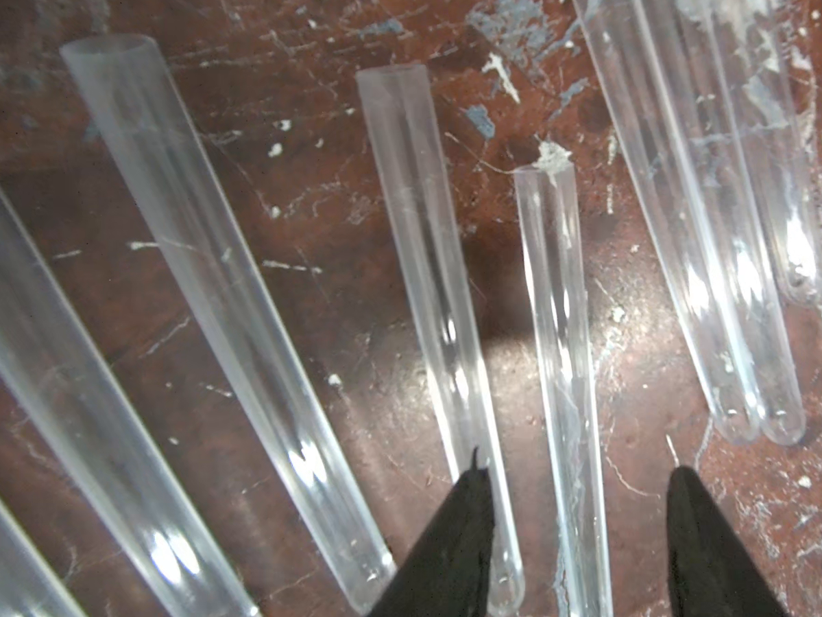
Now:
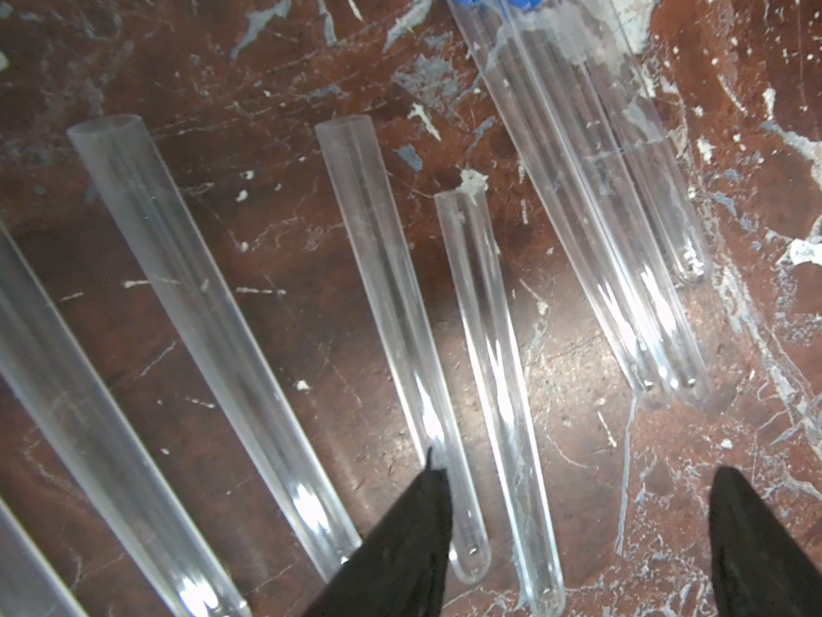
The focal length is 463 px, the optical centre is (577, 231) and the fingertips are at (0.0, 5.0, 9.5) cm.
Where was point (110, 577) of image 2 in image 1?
[108, 571]
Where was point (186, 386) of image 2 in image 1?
[200, 370]
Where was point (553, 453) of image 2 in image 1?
[612, 478]
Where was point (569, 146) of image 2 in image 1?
[677, 123]
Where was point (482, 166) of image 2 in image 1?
[566, 139]
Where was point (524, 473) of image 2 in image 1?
[580, 497]
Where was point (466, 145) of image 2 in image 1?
[549, 112]
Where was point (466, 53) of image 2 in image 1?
out of view
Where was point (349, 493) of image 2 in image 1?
[379, 503]
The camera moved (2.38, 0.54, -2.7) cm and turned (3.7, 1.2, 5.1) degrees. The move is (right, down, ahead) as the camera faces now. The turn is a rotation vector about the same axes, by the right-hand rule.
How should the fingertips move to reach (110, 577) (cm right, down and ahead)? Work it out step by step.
Match in image 1: (108, 571)
Lens distortion: small
Corrected for the turn = (108, 571) rotated by (-3.7, -1.2, -5.1) degrees = (97, 673)
Parallax in y = 673 - 577 = 96 px
Pixels from centre = 673 - 231 = 442 px
Depth = (focal length × move down - pixels from centre × move ahead) / parallax = (463 × 0.54 - 442 × (-2.7)) / 96 = (250.02 - (-1193.4)) / 96 = 1443.42 / 96 = 15.0 cm
Right of the camera ≈ -15.2 cm
Down from the camera ≈ 10.5 cm
From the fingertips = (right, down, depth) - fingertips = (-15.2, 10.5, 15.0) - (0.0, 5.0, 9.5) = (-15.2, 5.5, 5.5) cm
If I closed now, would that point be between the fingertips? no
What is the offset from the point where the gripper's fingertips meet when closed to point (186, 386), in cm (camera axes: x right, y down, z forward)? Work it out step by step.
Match in image 1: (200, 370)
Lens distortion: small
Corrected for the turn = (200, 370) rotated by (-3.7, -1.2, -5.1) degrees = (190, 441)
Parallax in y = 441 - 386 = 55 px
Pixels from centre = 441 - 231 = 210 px
Depth = (focal length × move down - pixels from centre × move ahead) / parallax = (463 × 0.54 - 210 × (-2.7)) / 55 = (250.02 - (-567)) / 55 = 817.02 / 55 = 14.9 cm
Right of the camera ≈ -12.7 cm
Down from the camera ≈ 4.7 cm
From the fingertips = (right, down, depth) - fingertips = (-12.7, 4.7, 14.9) - (0.0, 5.0, 9.5) = (-12.7, -0.3, 5.4) cm
If I closed now, would that point be between the fingertips? no
